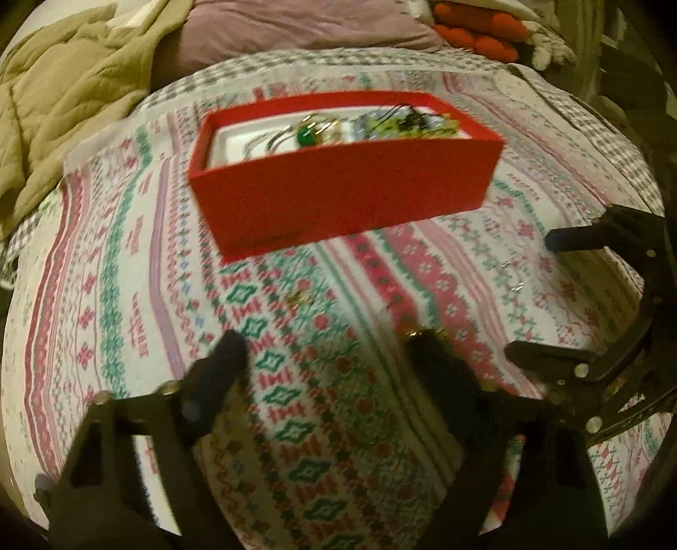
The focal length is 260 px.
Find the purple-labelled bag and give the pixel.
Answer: I don't see the purple-labelled bag anywhere in the frame.
Along the viewing direction, how far away is the surface at (x=409, y=53), in inches?
Answer: It's roughly 15.6 in from the lens.
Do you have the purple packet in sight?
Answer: No
Any idea how far the surface at (x=358, y=405) is from the surface at (x=103, y=273), in inches?
Answer: Best guess: 7.2 in.
